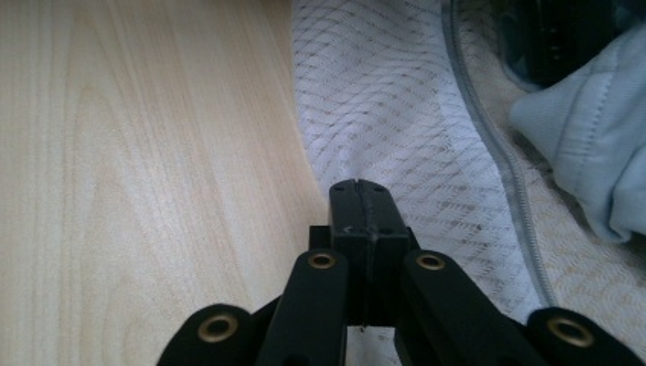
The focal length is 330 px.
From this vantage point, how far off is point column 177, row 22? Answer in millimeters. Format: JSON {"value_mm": 147}
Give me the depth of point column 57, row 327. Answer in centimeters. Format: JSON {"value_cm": 10.1}
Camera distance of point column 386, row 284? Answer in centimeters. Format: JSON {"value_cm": 7.5}
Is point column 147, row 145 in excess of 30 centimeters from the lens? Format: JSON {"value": false}
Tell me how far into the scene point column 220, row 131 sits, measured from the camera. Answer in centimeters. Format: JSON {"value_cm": 12.7}
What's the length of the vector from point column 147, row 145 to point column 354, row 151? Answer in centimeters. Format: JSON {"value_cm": 7.9}
